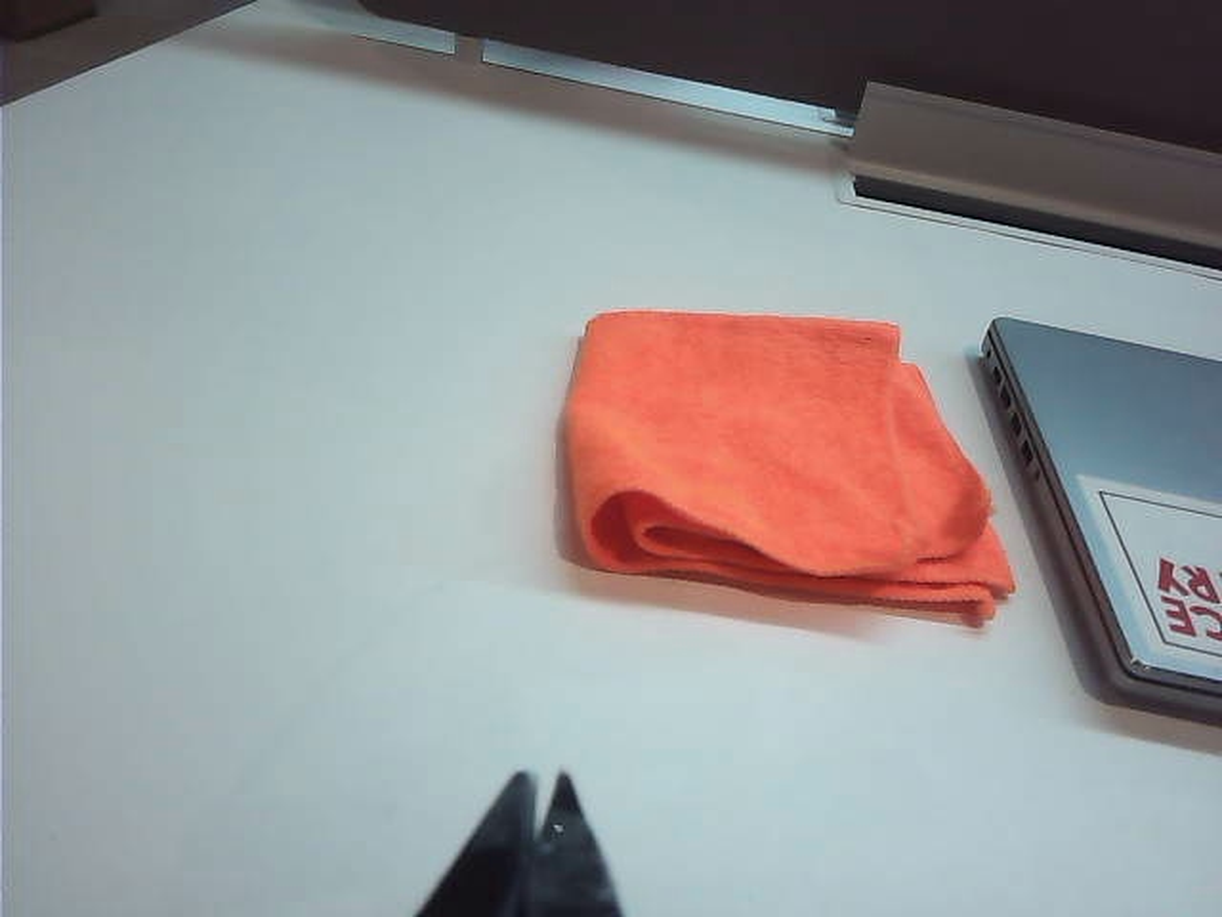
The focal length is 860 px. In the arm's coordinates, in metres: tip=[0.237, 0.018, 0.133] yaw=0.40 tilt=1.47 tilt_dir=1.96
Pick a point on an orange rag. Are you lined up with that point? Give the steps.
Orange rag: at (757, 449)
Where the gripper would land if lowered straight down: below the picture
Error right in the picture ~ 0.071 m
Error up in the picture ~ 0.222 m
Picture right, in the arm's axes = (cos(yaw), sin(yaw)) = (cos(0.40), sin(0.40)) = (0.921, 0.389)
Picture up, in the arm's axes = (-sin(yaw), cos(yaw)) = (-0.389, 0.921)
Move = error right * picture right + error up * picture up = 0.071 * (0.921, 0.389) + 0.222 * (-0.389, 0.921) = (-0.021, 0.232) m
Target = tip + move = (0.237, 0.018) + (-0.021, 0.232) = (0.216, 0.250) m
Length of the move = sqrt((-0.021)**2 + 0.232**2) = 0.233 m
Lined up (within 0.02 m)? 0.233 >= 0.02, so no
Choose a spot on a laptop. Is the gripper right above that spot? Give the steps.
Laptop: at (1114, 421)
Where the gripper would land if lowered straight down: below the picture
Error right in the picture ~ 0.230 m
Error up in the picture ~ 0.265 m
Picture right, in the arm's axes = (cos(yaw), sin(yaw)) = (cos(0.40), sin(0.40)) = (0.921, 0.389)
Picture up, in the arm's axes = (-sin(yaw), cos(yaw)) = (-0.389, 0.921)
Move = error right * picture right + error up * picture up = 0.230 * (0.921, 0.389) + 0.265 * (-0.389, 0.921) = (0.109, 0.334) m
Target = tip + move = (0.237, 0.018) + (0.109, 0.334) = (0.346, 0.352) m
Length of the move = sqrt(0.109**2 + 0.334**2) = 0.351 m
Lined up (within 0.02 m)? 0.351 >= 0.02, so no
